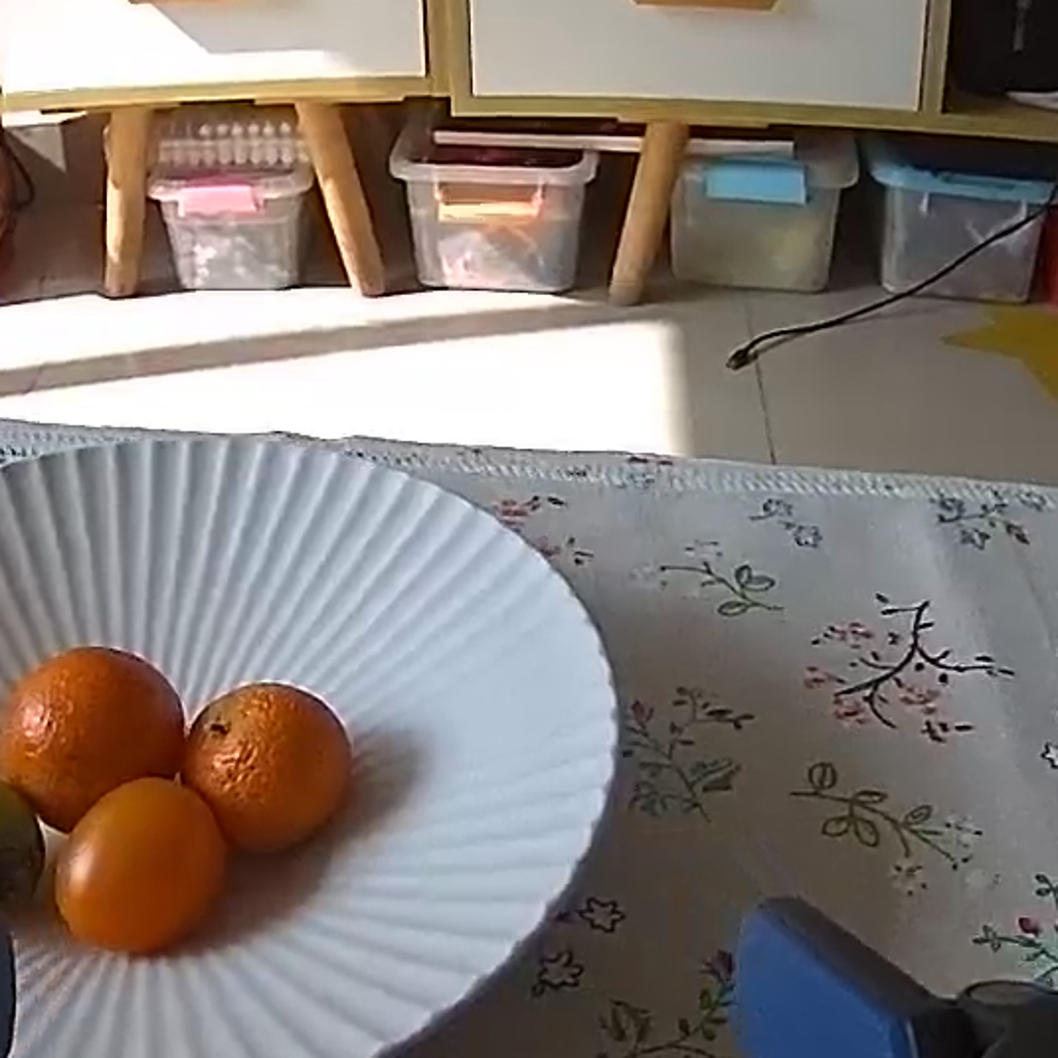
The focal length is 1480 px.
### width of the orange at (269, 752)? (in millimeters) Roughly is fine. Reply in plain English.
The width of the orange at (269, 752) is 32 millimeters.

### Let me check the distance from the white ribbed plate at (204, 554) to the orange at (269, 752). (in millimeters) Roughly is fine. Reply in plain English.
The distance of the white ribbed plate at (204, 554) from the orange at (269, 752) is about 82 millimeters.

